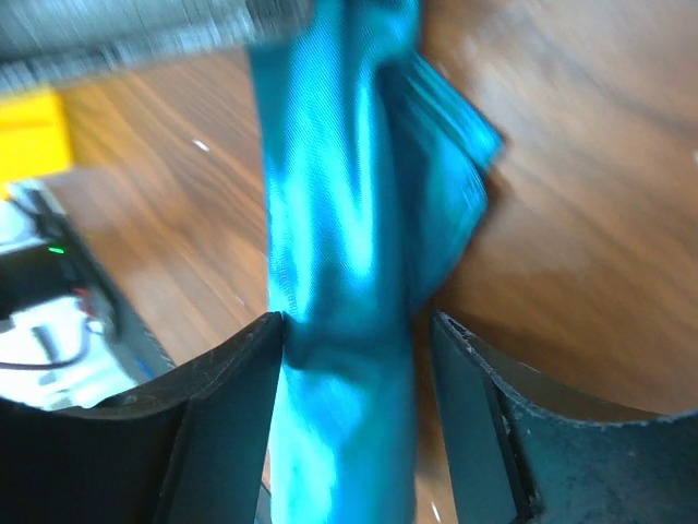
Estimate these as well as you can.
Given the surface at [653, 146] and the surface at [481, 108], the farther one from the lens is the surface at [481, 108].
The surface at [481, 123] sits 11.9 centimeters from the camera.
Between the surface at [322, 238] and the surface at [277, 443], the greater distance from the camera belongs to the surface at [277, 443].
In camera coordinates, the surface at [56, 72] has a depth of 8.0 centimeters.
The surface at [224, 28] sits 8.0 centimeters from the camera.
